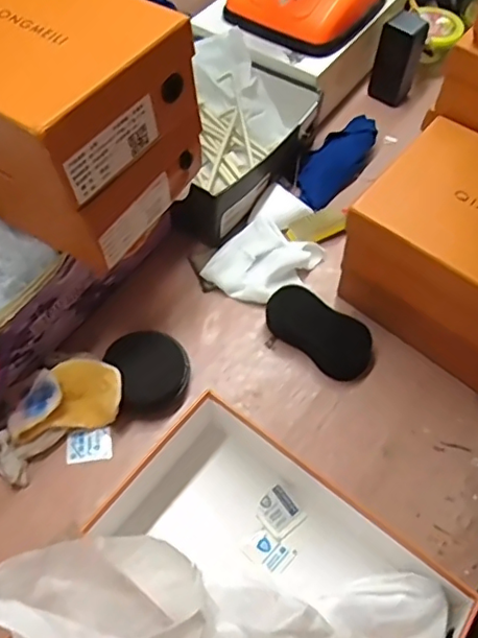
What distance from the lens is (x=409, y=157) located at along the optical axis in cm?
59.2

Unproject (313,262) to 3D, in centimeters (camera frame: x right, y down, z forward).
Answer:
(9.5, -7.2, 74.9)

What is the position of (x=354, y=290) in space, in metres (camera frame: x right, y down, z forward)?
(0.135, -0.034, 0.694)

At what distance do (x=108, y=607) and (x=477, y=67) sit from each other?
22.88 inches

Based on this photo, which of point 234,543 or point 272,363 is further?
point 272,363

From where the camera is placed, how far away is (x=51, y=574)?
0.48 meters

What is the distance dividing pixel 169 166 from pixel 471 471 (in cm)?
43.5

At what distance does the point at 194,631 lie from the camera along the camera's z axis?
40.5 centimetres

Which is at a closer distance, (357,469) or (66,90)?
(66,90)

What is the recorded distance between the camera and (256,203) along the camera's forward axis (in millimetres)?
769

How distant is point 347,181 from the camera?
2.655ft

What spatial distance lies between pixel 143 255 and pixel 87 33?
30.9cm

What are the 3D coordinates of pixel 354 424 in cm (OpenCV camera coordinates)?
(12.3, 11.1, 64.3)

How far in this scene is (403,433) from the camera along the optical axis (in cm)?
63.0

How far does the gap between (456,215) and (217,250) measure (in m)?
0.30

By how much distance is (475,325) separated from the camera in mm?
570

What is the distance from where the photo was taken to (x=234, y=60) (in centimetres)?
81.1

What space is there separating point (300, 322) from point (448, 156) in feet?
0.79

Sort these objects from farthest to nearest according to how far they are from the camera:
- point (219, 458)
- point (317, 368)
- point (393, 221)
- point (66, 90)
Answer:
point (317, 368) > point (219, 458) > point (393, 221) > point (66, 90)

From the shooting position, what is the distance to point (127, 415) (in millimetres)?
648

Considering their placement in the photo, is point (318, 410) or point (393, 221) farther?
point (318, 410)

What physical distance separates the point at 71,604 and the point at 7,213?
354mm

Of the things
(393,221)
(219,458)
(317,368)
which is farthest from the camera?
(317,368)
